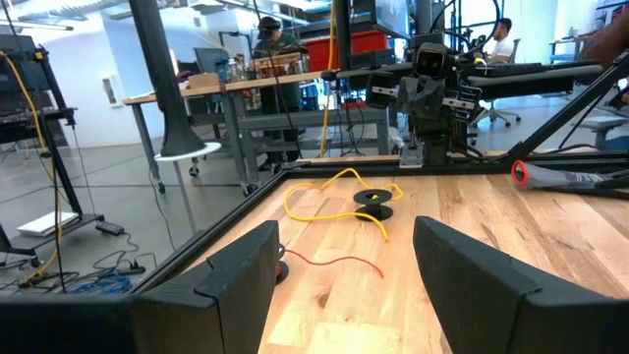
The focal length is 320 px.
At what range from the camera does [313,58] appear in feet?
7.279

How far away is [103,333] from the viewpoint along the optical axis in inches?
1.38

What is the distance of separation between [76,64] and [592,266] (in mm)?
6583

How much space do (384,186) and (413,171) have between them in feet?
0.298

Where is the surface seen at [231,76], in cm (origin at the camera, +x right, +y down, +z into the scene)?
(-70.5, -85.7, 261.6)

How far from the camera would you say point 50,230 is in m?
2.268

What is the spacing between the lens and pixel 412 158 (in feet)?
2.496

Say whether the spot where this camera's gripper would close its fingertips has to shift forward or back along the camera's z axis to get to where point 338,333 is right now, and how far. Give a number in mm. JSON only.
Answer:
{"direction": "forward", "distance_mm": 208}

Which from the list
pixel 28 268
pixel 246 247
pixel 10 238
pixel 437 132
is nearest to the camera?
pixel 246 247

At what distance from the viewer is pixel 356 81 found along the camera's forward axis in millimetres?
1082

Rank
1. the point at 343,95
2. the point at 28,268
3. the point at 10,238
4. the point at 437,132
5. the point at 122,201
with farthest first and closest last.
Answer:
the point at 122,201
the point at 10,238
the point at 28,268
the point at 343,95
the point at 437,132

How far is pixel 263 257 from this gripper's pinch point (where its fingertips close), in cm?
3.2

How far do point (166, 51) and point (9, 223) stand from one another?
6.660ft

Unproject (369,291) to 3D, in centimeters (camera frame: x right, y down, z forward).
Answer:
(6.1, 13.0, 37.2)

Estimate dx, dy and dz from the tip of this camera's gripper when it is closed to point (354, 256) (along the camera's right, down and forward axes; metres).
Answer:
(0.042, 0.087, 0.337)

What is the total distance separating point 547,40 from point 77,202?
6.268 m

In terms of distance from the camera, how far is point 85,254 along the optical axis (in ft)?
7.172

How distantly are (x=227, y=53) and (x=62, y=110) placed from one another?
9.138 ft

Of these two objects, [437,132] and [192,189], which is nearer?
[437,132]

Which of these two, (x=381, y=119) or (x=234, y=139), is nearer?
(x=381, y=119)

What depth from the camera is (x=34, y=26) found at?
15.554 feet

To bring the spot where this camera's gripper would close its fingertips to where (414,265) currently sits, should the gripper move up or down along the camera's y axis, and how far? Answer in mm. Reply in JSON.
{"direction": "down", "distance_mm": 90}

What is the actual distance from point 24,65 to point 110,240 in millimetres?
1271

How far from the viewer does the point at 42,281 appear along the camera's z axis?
6.214ft

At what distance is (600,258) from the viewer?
0.376 meters

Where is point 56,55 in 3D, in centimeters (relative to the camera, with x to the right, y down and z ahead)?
(-409.9, -196.2, 495.2)
